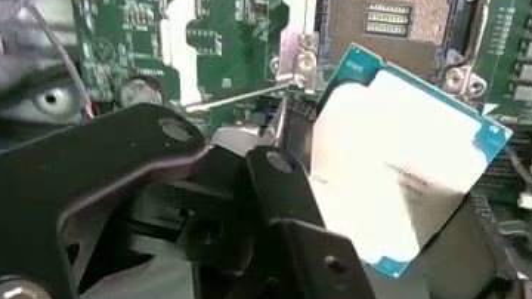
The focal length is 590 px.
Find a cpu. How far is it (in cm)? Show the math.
Position in the image: (401, 160)
Endpoints: (313, 125), (457, 208)
Apparent size = √((457 − 313)² + (208 − 125)²) = 166 px
Actual size ≈ 4.4 cm
Distance = focal length × actual size / apparent size = 590 × 4.4 / 166 = 15.6 cm
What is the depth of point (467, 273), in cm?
13.9
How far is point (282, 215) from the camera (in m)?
0.098
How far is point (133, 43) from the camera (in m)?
0.274
